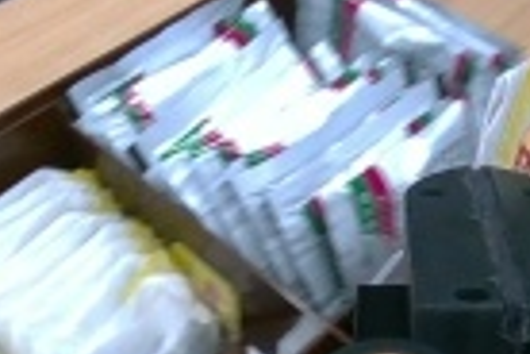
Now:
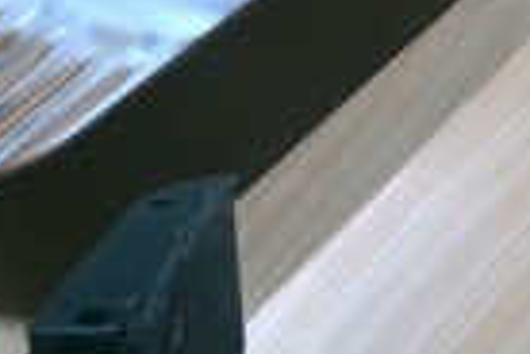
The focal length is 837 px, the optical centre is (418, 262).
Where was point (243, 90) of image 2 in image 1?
out of view
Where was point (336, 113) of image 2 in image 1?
out of view
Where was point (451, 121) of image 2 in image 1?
out of view
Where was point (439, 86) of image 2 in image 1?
out of view
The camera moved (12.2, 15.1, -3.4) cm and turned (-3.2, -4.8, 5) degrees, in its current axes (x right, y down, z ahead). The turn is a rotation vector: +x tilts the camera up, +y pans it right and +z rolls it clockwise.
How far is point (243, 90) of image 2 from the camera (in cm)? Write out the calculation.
Match in image 1: out of view, so can't triangulate
Estimated depth ≈ 23.6 cm
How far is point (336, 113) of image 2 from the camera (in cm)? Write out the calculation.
Match in image 1: out of view, so can't triangulate
Estimated depth ≈ 28.1 cm
